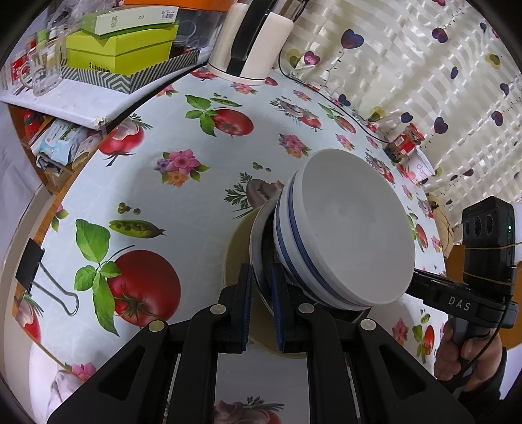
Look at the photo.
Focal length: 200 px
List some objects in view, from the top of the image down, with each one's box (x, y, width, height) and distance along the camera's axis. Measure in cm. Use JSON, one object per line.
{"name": "glass jar", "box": [384, 123, 40, 40], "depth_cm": 44.1}
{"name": "white plastic cup", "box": [407, 147, 28, 36], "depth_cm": 46.2}
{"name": "beige plate", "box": [223, 207, 83, 152], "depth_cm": 13.3}

